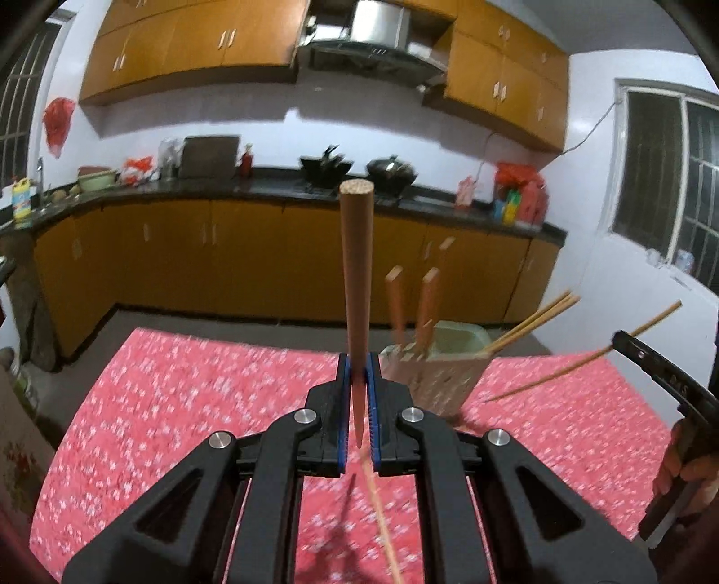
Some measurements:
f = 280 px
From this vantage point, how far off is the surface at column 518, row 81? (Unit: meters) Approximately 1.236 m.
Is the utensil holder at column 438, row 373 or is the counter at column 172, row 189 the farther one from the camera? I think the counter.
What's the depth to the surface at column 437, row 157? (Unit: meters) Estimated at 1.785 m.
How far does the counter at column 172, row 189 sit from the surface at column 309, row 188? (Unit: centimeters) The distance is about 75.4 cm.
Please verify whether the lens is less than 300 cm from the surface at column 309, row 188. yep
